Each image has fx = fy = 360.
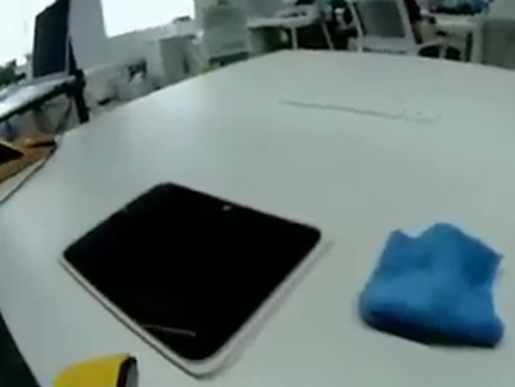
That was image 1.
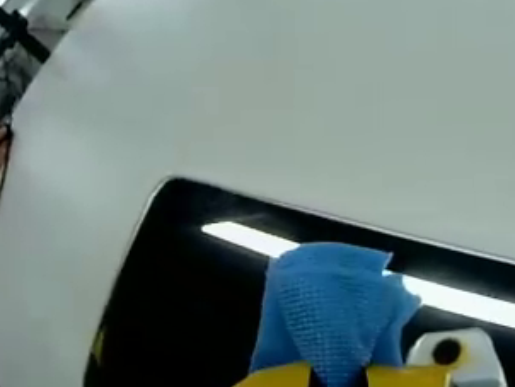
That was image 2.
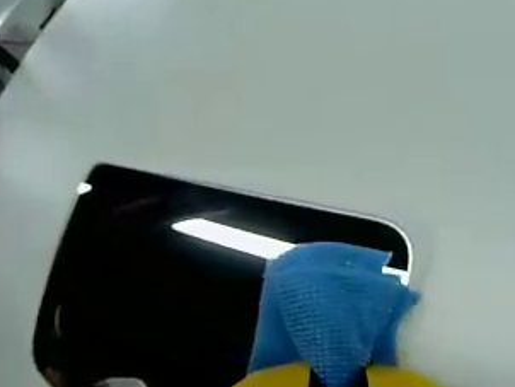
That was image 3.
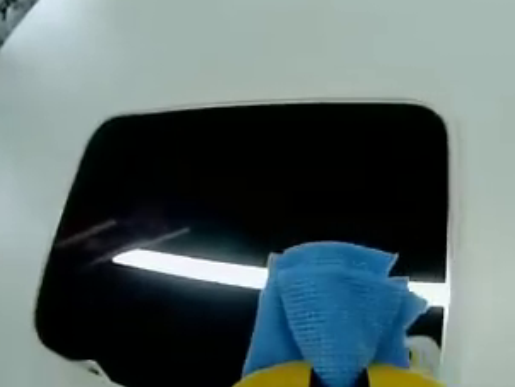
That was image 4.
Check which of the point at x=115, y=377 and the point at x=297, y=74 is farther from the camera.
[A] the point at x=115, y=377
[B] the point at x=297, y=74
B
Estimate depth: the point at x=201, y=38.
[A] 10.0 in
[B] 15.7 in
A
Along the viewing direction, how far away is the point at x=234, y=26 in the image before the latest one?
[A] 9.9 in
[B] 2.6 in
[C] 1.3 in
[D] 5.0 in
A
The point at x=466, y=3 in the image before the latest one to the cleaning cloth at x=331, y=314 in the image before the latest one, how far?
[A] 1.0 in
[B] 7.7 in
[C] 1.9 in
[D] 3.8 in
B
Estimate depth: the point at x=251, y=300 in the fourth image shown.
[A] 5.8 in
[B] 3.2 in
A
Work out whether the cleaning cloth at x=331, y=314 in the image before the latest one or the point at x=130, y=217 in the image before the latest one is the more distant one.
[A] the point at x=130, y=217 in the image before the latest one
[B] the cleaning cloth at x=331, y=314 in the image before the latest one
A
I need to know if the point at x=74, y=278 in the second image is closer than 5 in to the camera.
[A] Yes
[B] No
B
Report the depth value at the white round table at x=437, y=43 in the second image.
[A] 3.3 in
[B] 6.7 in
B
